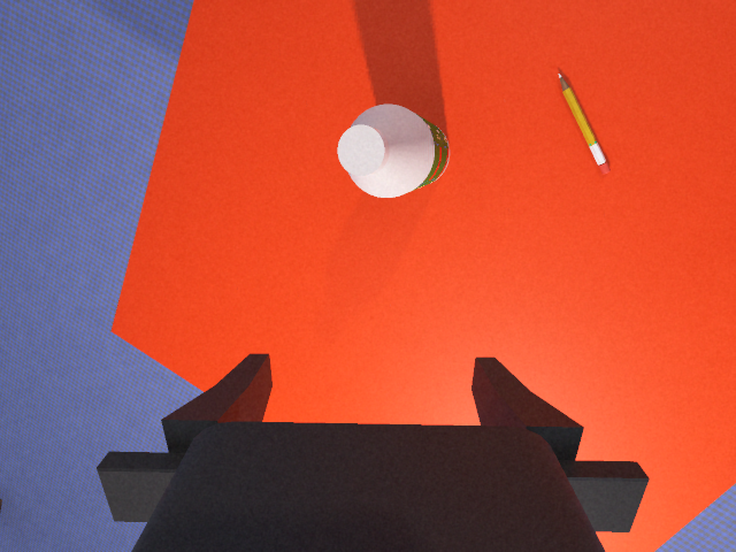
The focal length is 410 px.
[request] The bottle at [403, 155] vs the pencil at [584, 127]: is the first one nearer the camera?
[reply] Yes
[request] Let me know the depth of pixel [229, 27]. No need to be exact. Don't use digits.
[reply] Forty-seven centimetres
[request] I need to know: is pixel [439, 63] nearer the camera than pixel [14, 315] is?
[reply] Yes
[request] Camera-to-pixel [393, 4] range? No need to be exact. Don't use digits.
[reply] Forty-one centimetres
[request] What's the range from the camera to pixel [17, 326]? No need to be exact. Don't use digits.
[reply] One hundred ninety-nine centimetres
